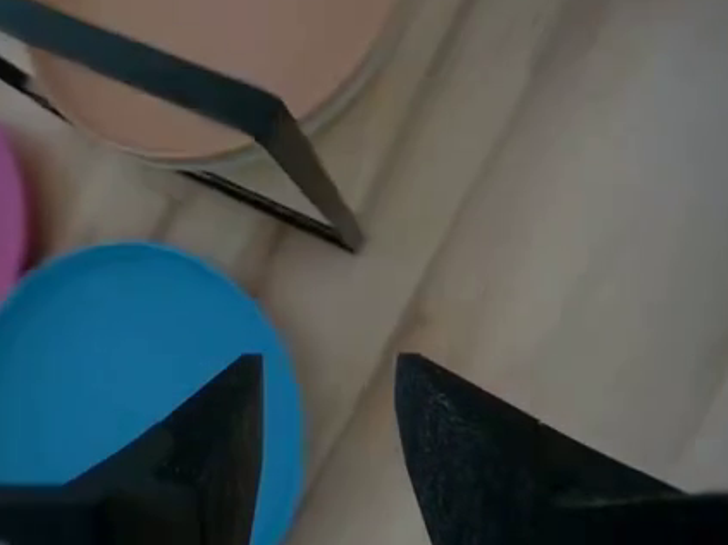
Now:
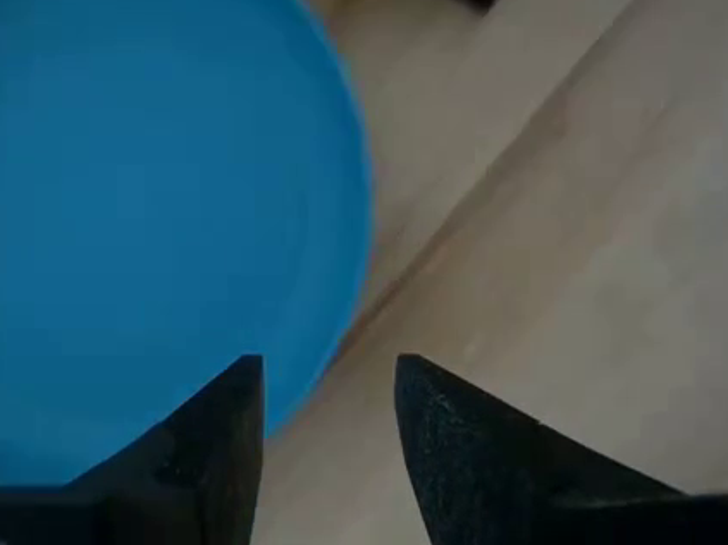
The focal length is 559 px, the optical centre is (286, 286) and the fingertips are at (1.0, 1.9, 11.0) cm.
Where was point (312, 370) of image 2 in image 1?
[285, 512]
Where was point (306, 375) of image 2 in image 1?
[282, 515]
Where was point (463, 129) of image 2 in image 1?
[360, 329]
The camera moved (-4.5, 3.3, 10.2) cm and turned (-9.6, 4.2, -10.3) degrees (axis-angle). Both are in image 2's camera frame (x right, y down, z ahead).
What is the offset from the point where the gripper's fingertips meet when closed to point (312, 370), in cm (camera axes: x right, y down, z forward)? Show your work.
In image 1: (285, 512)
Lens distortion: small
With the camera's turn undone = (285, 512) rotated by (9.6, -4.2, 10.3) degrees = (215, 403)
Disparity in x = 215 - 312 = -97 px
Pixels from centre = 215 - 286 = -71 px
Depth = (focal length · move right - pixels from centre · move ahead) / disparity = (559 · (-4.5) - (-71) · 10.2) / (-97) = (-2515.5 - (-724.2)) / (-97) = -1791.3 / (-97) = 18.5 cm
Right of the camera = (x - centre x) · depth / focal length = (312 - 286) · 18.5 / 559 = 0.9 cm
Down from the camera = (y - centre y) · depth / focal length = (370 - 286) · 18.5 / 559 = 2.8 cm
Offset = (right, down, depth) - fingertips = (0.9, 2.8, 18.5) - (1.0, 1.9, 11.0) = (-0.1, 0.9, 7.5) cm
Would the fingertips close on that exact spot? no
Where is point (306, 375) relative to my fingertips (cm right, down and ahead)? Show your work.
In image 1: (282, 515)
Lens distortion: small
With the camera's turn undone = (282, 515) rotated by (9.6, -4.2, 10.3) degrees = (211, 405)
Disparity in x = 211 - 306 = -95 px
Pixels from centre = 211 - 286 = -75 px
Depth = (focal length · move right - pixels from centre · move ahead) / disparity = (559 · (-4.5) - (-75) · 10.2) / (-95) = (-2515.5 - (-765)) / (-95) = -1750.5 / (-95) = 18.4 cm
Right of the camera = (x - centre x) · depth / focal length = (306 - 286) · 18.4 / 559 = 0.7 cm
Down from the camera = (y - centre y) · depth / focal length = (375 - 286) · 18.4 / 559 = 2.9 cm
Offset = (right, down, depth) - fingertips = (0.7, 2.9, 18.4) - (1.0, 1.9, 11.0) = (-0.3, 1.0, 7.4) cm
Would the fingertips close on that exact spot? no
